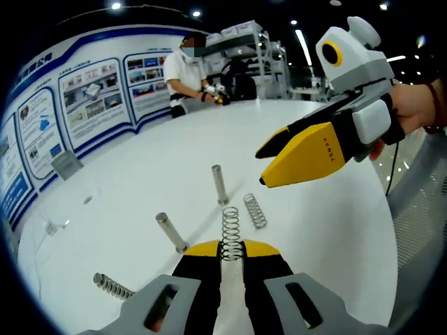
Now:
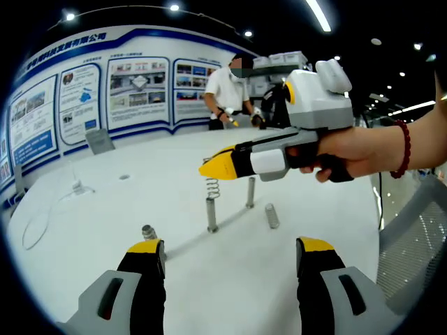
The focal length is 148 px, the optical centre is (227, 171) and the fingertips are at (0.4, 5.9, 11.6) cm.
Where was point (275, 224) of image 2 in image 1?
[260, 221]
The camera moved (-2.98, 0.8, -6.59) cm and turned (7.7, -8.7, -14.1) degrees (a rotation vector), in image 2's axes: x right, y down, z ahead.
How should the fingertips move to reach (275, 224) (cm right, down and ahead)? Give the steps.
Match in image 1: (260, 221)
Lens distortion: small
With the camera's turn undone = (260, 221) rotated by (-7.7, 8.7, 14.1) degrees = (270, 257)
Shift in y = 257 - 224 = 33 px
Pixels from centre = 257 - 171 = 86 px
Depth = (focal length * move down - pixels from centre * move ahead) / shift = (148 * 0.8 - 86 * (-6.59)) / 33 = (118.4 - (-566.74)) / 33 = 685.14 / 33 = 20.8 cm
Right of the camera ≈ 7.2 cm
Down from the camera ≈ 8.1 cm
From the fingertips = (right, down, depth) - fingertips = (7.2, 8.1, 20.8) - (0.4, 5.9, 11.6) = (6.8, 2.2, 9.2) cm
Between the fingers? no
